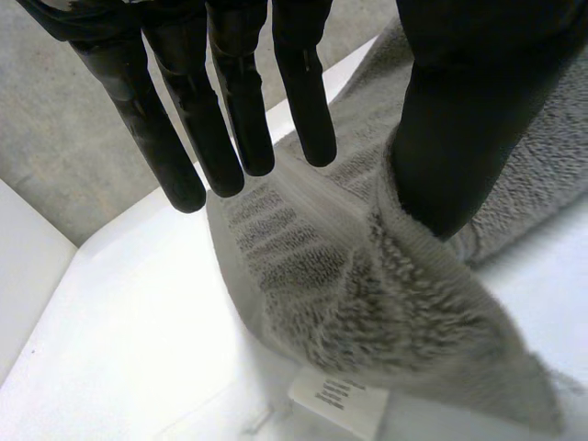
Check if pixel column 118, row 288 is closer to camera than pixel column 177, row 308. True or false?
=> false
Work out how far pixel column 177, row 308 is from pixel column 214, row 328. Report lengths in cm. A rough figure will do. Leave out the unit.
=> 6
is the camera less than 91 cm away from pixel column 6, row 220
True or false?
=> true
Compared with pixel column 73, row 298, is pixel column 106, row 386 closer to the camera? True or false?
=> true
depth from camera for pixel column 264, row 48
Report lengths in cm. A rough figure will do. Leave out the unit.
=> 63
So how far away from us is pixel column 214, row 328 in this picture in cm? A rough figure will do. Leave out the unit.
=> 31
